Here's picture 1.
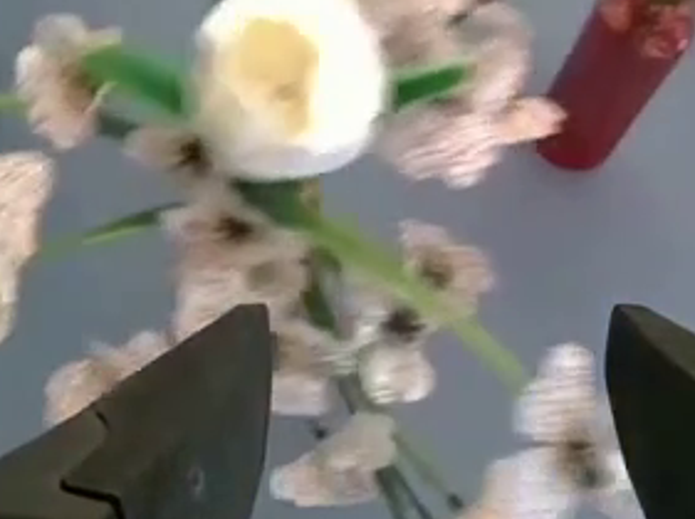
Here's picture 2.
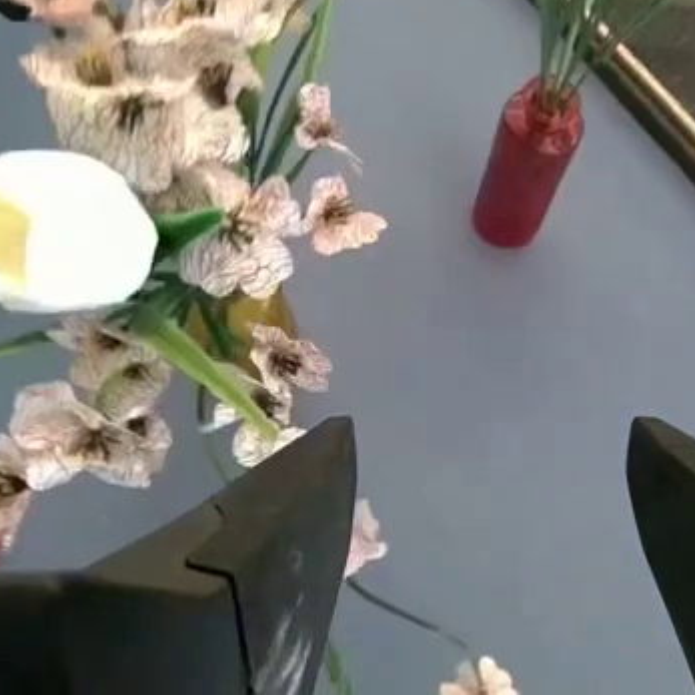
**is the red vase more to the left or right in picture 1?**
right

